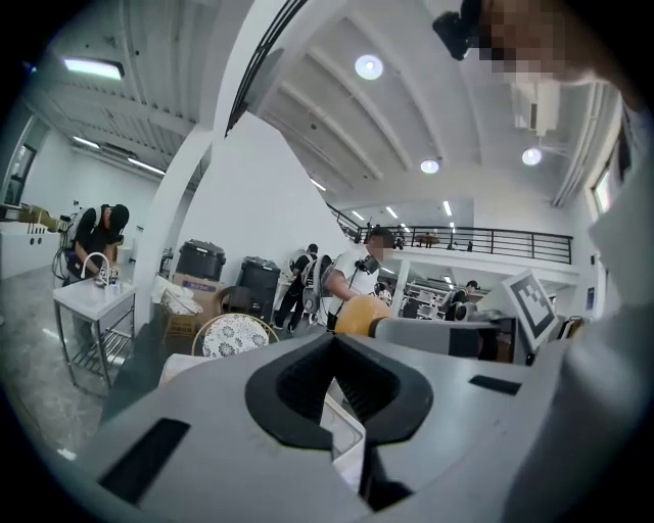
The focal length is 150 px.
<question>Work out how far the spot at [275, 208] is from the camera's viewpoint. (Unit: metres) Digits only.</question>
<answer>2.77</answer>
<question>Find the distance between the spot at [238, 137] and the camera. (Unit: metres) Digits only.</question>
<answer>2.12</answer>
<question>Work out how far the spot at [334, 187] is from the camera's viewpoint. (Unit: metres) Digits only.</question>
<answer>7.82</answer>
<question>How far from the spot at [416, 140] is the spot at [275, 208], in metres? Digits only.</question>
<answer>5.28</answer>
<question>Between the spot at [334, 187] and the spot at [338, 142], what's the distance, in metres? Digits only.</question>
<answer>2.73</answer>
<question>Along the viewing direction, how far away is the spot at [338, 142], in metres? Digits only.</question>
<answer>5.18</answer>
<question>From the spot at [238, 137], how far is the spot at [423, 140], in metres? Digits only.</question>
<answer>5.49</answer>
